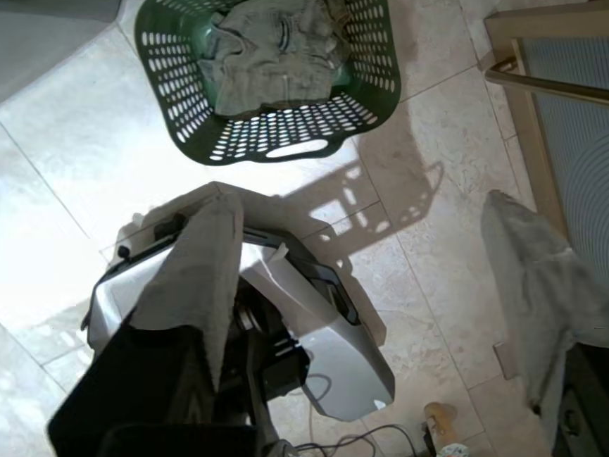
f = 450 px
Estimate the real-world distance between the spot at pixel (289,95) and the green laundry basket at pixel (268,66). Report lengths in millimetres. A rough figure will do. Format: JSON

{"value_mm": 80}

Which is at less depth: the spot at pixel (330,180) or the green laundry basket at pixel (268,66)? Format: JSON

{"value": "green laundry basket at pixel (268,66)"}

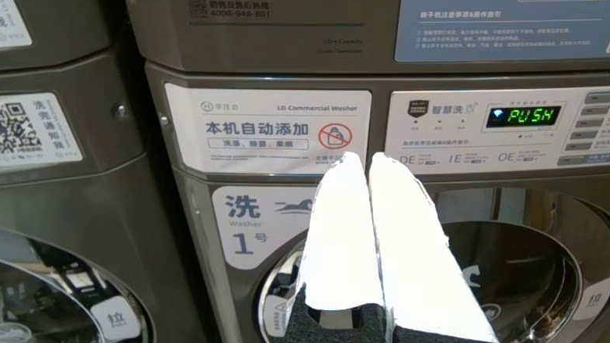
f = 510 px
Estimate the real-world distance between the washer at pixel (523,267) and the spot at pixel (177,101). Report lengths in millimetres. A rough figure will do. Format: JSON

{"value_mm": 533}

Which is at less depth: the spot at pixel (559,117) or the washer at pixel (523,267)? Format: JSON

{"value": "spot at pixel (559,117)"}

